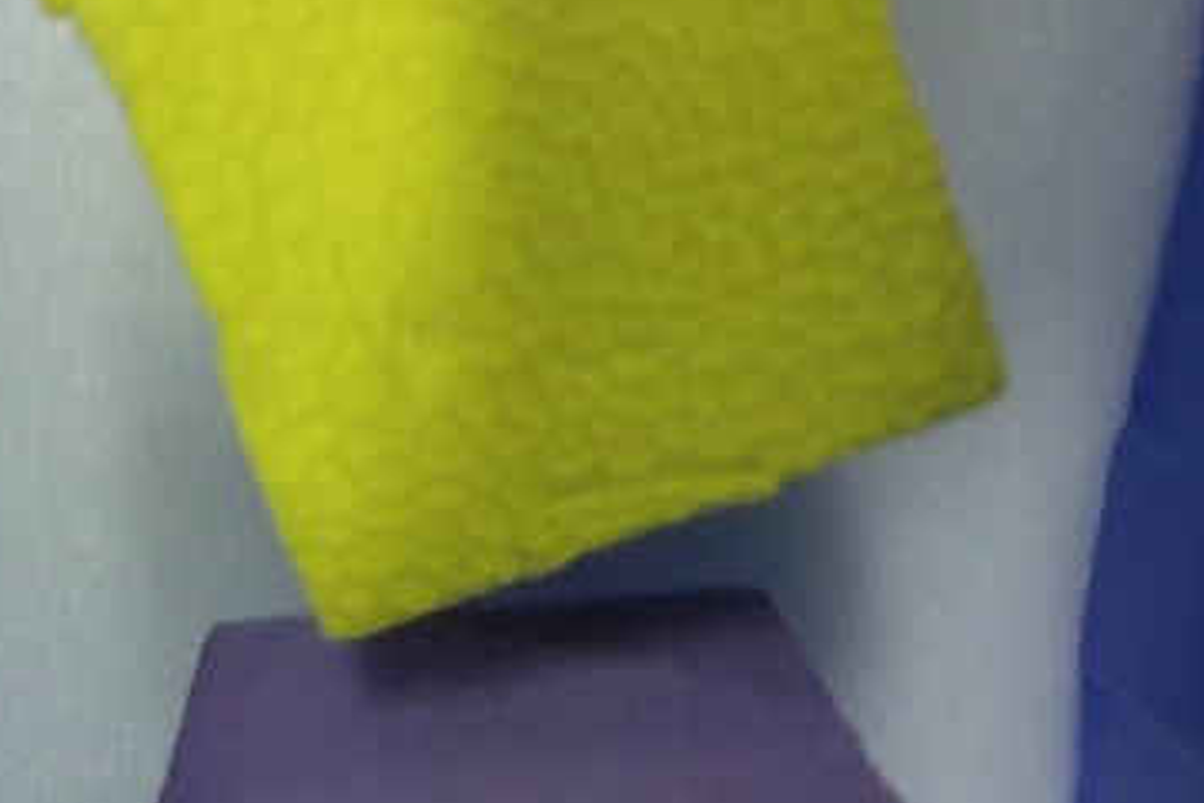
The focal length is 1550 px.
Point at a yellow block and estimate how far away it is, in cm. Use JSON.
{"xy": [506, 71], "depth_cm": 11.4}
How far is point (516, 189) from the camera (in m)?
0.116
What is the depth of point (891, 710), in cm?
19.4
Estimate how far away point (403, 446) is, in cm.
12.1
